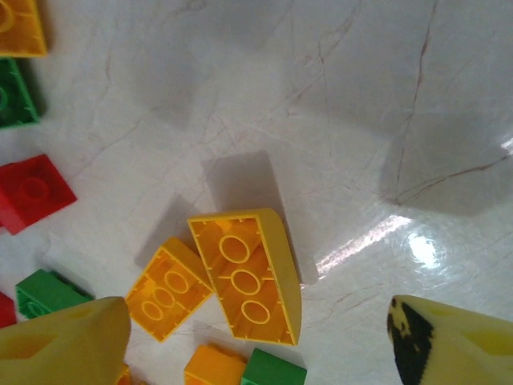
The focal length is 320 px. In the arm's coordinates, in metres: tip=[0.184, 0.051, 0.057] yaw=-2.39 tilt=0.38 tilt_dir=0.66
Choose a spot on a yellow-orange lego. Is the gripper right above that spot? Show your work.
Yellow-orange lego: at (243, 245)
Spot straight below the gripper: (300, 230)
Gap right in the image ≈ -0.020 m
Gap up in the image ≈ -0.003 m
Image right, in the arm's axes = (cos(yaw), sin(yaw)) = (cos(-2.39), sin(-2.39)) = (-0.731, -0.683)
Image up, in the arm's axes = (-sin(yaw), cos(yaw)) = (0.683, -0.731)
Move = gap right × image right + gap up × image up = -0.020 × (-0.731, -0.683) + (-0.003) × (0.683, -0.731) = (0.013, 0.016) m
Target = tip + move = (0.184, 0.051) + (0.013, 0.016) = (0.197, 0.067) m
Length of the move = √(0.013² + 0.016²) = 0.021 m
Lined up (within 0.02 m)? 0.021 ≥ 0.02, so no
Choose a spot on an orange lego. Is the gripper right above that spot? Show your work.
Orange lego: at (212, 365)
Spot straight below the gripper: (300, 230)
Gap right in the image ≈ -0.044 m
Gap up in the image ≈ -0.094 m
Image right, in the arm's axes = (cos(yaw), sin(yaw)) = (cos(-2.39), sin(-2.39)) = (-0.731, -0.683)
Image up, in the arm's axes = (-sin(yaw), cos(yaw)) = (0.683, -0.731)
Move = gap right × image right + gap up × image up = -0.044 × (-0.731, -0.683) + (-0.094) × (0.683, -0.731) = (-0.032, 0.099) m
Target = tip + move = (0.184, 0.051) + (-0.032, 0.099) = (0.152, 0.150) m
Length of the move = √((-0.032)² + 0.099²) = 0.104 m
Lined up (within 0.02 m)? 0.104 ≥ 0.02, so no
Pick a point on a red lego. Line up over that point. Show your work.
Red lego: at (34, 190)
Spot straight below the gripper: (300, 230)
Gap right in the image ≈ -0.142 m
Gap up in the image ≈ 0.004 m
Image right, in the arm's axes = (cos(yaw), sin(yaw)) = (cos(-2.39), sin(-2.39)) = (-0.731, -0.683)
Image up, in the arm's axes = (-sin(yaw), cos(yaw)) = (0.683, -0.731)
Move = gap right × image right + gap up × image up = -0.142 × (-0.731, -0.683) + 0.004 × (0.683, -0.731) = (0.107, 0.094) m
Target = tip + move = (0.184, 0.051) + (0.107, 0.094) = (0.291, 0.145) m
Length of the move = √(0.107² + 0.094²) = 0.142 m
Lined up before moving (within 0.02 m)? 0.142 ≥ 0.02, so no
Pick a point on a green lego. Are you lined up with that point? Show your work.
Green lego: at (266, 369)
Spot straight below the gripper: (300, 230)
Gap right in the image ≈ -0.013 m
Gap up in the image ≈ -0.087 m
Image right, in the arm's axes = (cos(yaw), sin(yaw)) = (cos(-2.39), sin(-2.39)) = (-0.731, -0.683)
Image up, in the arm's axes = (-sin(yaw), cos(yaw)) = (0.683, -0.731)
Move = gap right × image right + gap up × image up = -0.013 × (-0.731, -0.683) + (-0.087) × (0.683, -0.731) = (-0.050, 0.072) m
Target = tip + move = (0.184, 0.051) + (-0.050, 0.072) = (0.134, 0.123) m
Length of the move = √((-0.050)² + 0.072²) = 0.088 m
Lined up (within 0.02 m)? 0.088 ≥ 0.02, so no
